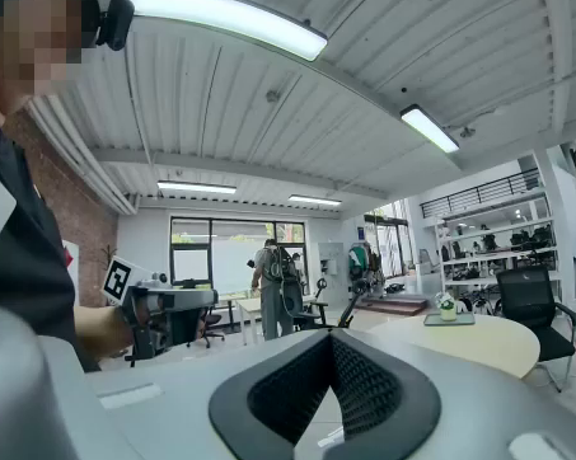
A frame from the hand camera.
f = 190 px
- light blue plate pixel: not in view
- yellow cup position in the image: not in the image
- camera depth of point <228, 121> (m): 2.03
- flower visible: 1
